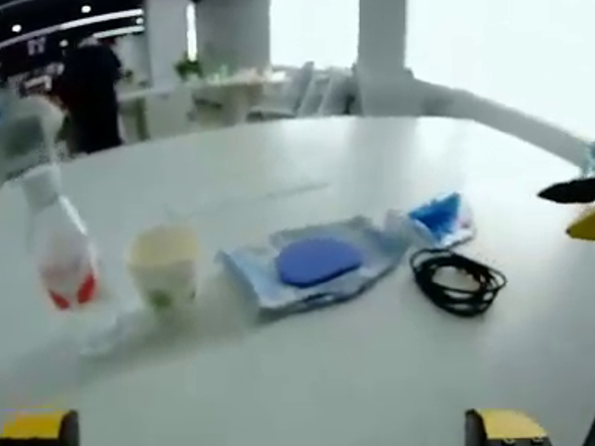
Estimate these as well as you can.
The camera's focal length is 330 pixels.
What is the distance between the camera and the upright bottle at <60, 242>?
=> Along the camera's viewing axis, the upright bottle at <60, 242> is 21.1 cm out.
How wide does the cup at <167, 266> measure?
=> To fit around the cup at <167, 266>, the fingers should spread 5.5 cm.
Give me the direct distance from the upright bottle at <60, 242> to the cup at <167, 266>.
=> distance from the upright bottle at <60, 242> to the cup at <167, 266> is roughly 8.8 cm
